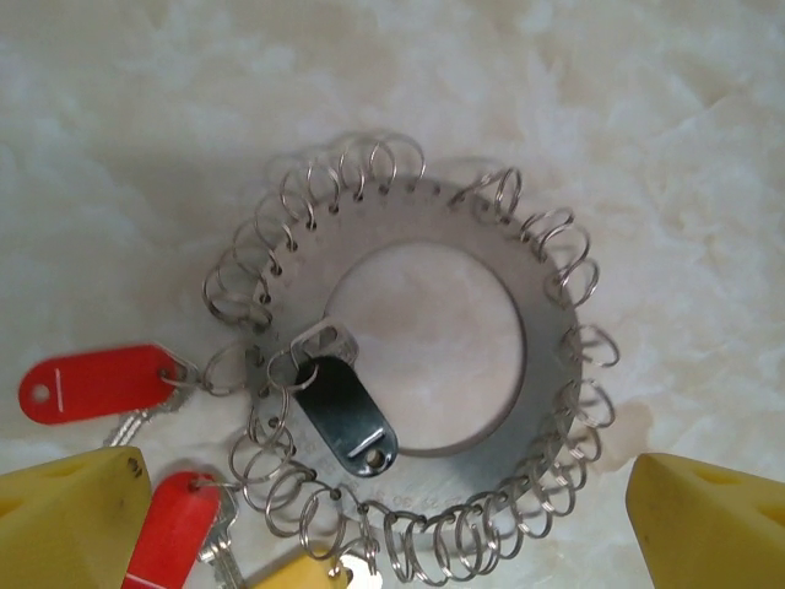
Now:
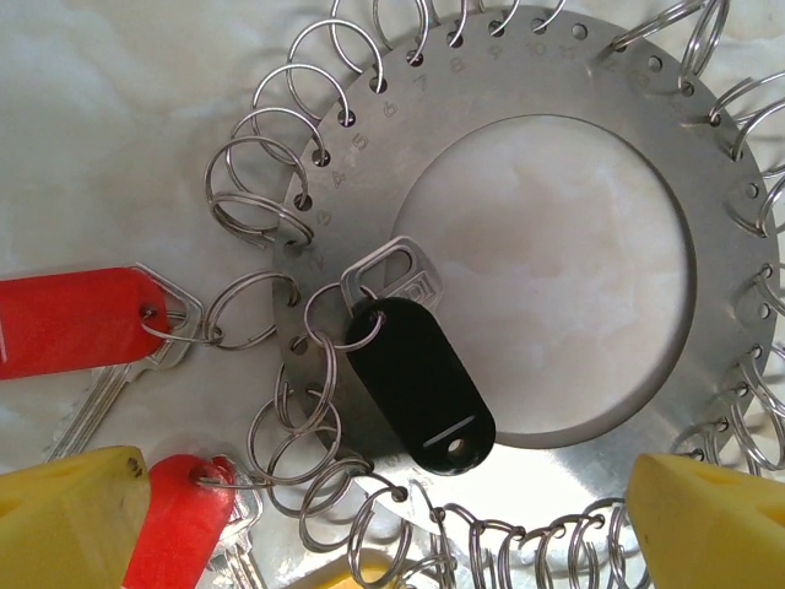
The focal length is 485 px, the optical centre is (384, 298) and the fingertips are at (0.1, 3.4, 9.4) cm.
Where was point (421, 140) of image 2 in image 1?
[339, 258]
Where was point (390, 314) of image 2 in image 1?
[323, 366]
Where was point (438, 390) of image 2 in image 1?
[357, 416]
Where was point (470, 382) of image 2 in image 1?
[379, 412]
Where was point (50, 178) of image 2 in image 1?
[99, 290]
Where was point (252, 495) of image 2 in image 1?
[230, 500]
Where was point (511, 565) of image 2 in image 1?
[415, 545]
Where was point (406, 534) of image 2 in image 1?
[342, 527]
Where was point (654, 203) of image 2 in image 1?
[494, 291]
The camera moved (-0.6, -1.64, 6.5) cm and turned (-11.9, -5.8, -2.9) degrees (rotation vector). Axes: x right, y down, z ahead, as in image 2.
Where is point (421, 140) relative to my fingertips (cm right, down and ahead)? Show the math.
Same point in image 1: (339, 258)
Lens distortion: small
Corrected for the turn = (339, 258) rotated by (11.9, 5.8, 2.9) degrees = (392, 153)
Parallax in x = 392 − 421 = -29 px
Pixels from centre = 392 − 384 = 8 px
Depth = (focal length × move right − pixels from centre × move ahead) / parallax = (485 × (-0.6) − 8 × 6.5) / (-29) = (-291 − 52) / (-29) = -343 / (-29) = 11.8 cm
Right of the camera = (x − centre x) × depth / focal length = (421 − 384) × 11.8 / 485 = 0.9 cm
Down from the camera = (y − centre y) × depth / focal length = (140 − 298) × 11.8 / 485 = -3.8 cm
From the fingertips = (right, down, depth) − fingertips = (0.9, -3.8, 11.8) − (0.1, 3.4, 9.4) = (0.8, -7.2, 2.4) cm
Between the fingers? no
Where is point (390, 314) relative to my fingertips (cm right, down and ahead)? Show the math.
Same point in image 1: (323, 366)
Lens distortion: small
Corrected for the turn = (323, 366) rotated by (11.9, 5.8, 2.9) degrees = (372, 263)
Parallax in y = 263 − 314 = -51 px
Pixels from centre = 263 − 298 = -35 px
Depth = (focal length × move down − pixels from centre × move ahead) / parallax = (485 × (-1.64) − (-35) × 6.5) / (-51) = (-795.4 − (-227.5)) / (-51) = -567.9 / (-51) = 11.1 cm
Right of the camera = (x − centre x) × depth / focal length = (390 − 384) × 11.1 / 485 = 0.1 cm
Down from the camera = (y − centre y) × depth / focal length = (314 − 298) × 11.1 / 485 = 0.4 cm
From the fingertips = (right, down, depth) − fingertips = (0.1, 0.4, 11.1) − (0.1, 3.4, 9.4) = (0.0, -3.0, 1.7) cm
Between the fingers? no
